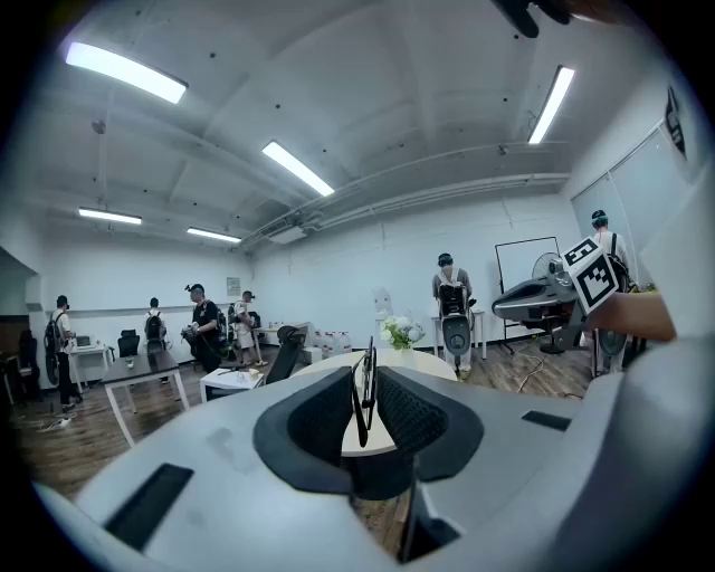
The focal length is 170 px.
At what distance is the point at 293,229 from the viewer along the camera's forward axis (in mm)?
3458

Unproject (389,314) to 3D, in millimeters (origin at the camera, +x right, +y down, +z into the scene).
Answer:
(547, 547, 3094)

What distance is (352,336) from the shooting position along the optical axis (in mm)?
3416

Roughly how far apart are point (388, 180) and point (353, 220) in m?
1.116

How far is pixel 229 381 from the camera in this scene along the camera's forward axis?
3.160 feet

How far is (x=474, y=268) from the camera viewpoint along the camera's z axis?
264.5 cm

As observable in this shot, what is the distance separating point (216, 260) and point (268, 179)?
302.0cm

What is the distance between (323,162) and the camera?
2583 millimetres

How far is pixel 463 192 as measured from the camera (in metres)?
2.395

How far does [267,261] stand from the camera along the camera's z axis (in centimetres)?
462.1

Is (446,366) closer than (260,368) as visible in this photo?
Yes

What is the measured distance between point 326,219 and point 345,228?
1.736ft

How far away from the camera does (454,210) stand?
9.148ft

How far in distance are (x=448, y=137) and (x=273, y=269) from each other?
513.6cm

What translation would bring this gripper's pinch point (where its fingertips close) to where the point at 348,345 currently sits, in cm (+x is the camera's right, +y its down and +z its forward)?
(-25.1, 117.4, 318.5)

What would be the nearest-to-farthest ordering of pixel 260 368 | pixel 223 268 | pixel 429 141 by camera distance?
pixel 429 141
pixel 260 368
pixel 223 268

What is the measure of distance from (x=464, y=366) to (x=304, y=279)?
12.009 feet

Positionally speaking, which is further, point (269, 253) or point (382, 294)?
point (269, 253)

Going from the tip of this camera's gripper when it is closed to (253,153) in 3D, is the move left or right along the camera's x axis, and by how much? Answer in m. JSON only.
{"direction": "left", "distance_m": 1.631}

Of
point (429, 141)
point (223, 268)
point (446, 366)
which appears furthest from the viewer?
point (223, 268)

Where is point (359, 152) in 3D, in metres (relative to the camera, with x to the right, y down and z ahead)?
(-0.015, -2.316, 2.493)

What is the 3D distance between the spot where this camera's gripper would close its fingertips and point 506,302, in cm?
25.6

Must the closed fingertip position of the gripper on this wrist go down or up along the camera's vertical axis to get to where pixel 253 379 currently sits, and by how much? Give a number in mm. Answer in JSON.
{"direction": "down", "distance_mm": 683}

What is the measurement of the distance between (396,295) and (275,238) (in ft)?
10.123

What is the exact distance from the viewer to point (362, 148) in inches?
94.66

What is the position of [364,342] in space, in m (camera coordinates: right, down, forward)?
(0.096, 1.159, 3.308)

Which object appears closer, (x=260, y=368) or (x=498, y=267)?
(x=498, y=267)
